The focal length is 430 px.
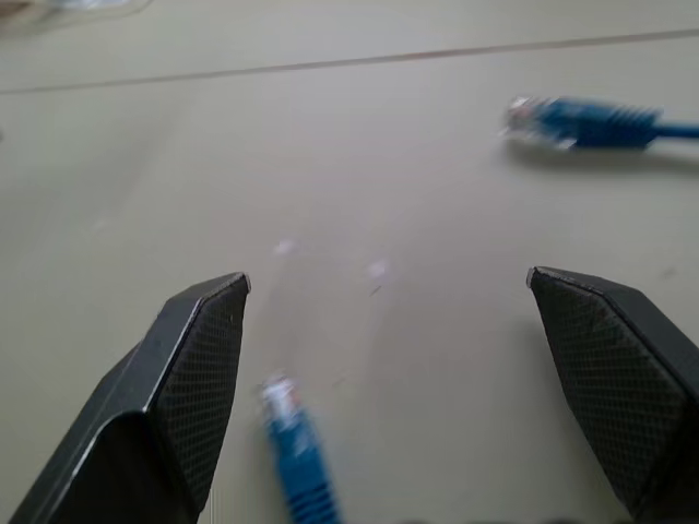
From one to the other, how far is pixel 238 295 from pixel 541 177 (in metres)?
0.10

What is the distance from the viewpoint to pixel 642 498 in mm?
63

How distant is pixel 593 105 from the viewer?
0.14 meters

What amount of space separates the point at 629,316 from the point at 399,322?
0.183 feet

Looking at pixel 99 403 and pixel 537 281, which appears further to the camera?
pixel 537 281

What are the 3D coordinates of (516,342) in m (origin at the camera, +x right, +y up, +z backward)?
(0.039, -0.018, -0.097)

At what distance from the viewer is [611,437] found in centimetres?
6.9

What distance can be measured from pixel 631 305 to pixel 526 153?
8.2 centimetres

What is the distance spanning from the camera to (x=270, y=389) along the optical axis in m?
0.10

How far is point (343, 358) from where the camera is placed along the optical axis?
11.1 centimetres

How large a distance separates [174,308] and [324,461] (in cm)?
4.9

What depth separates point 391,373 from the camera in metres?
0.10

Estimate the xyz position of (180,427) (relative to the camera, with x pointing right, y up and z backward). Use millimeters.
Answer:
(-24, -24, -62)

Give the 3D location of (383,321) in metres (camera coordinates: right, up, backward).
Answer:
(0.011, -0.016, -0.115)

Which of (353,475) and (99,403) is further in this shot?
(353,475)

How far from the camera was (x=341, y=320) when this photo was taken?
118 mm

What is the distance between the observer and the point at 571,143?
13.4 cm

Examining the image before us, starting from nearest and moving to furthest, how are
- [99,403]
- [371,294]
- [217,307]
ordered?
[99,403], [217,307], [371,294]

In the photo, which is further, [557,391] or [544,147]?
[544,147]

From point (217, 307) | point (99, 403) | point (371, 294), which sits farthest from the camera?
point (371, 294)

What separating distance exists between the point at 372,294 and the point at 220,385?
0.05m

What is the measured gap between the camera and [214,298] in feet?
0.26
